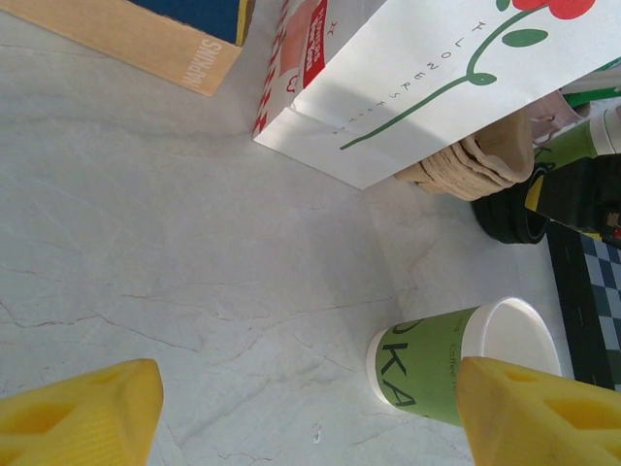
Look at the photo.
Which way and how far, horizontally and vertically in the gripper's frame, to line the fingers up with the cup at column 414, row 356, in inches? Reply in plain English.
Move 2.9 inches to the right and 4.5 inches down.
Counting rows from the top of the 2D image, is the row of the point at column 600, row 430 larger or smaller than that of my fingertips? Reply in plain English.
The row number is larger for the point at column 600, row 430.
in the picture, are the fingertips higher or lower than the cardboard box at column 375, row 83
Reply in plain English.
The fingertips are lower in the picture.
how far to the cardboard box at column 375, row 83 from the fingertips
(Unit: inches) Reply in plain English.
It measures 7.3 inches.
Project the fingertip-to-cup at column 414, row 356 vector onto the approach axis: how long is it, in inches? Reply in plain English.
Looks like 4.9 inches.
